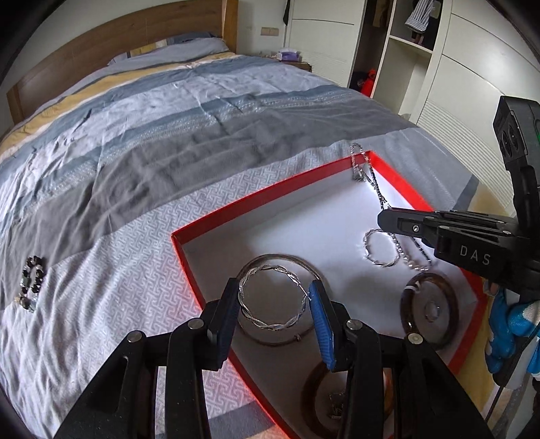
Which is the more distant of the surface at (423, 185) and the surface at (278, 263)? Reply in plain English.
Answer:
Farther: the surface at (423, 185)
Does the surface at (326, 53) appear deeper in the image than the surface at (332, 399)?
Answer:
yep
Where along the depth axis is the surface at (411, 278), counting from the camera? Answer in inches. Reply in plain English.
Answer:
Roughly 6.1 inches from the viewpoint.
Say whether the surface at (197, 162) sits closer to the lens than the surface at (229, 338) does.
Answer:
nope
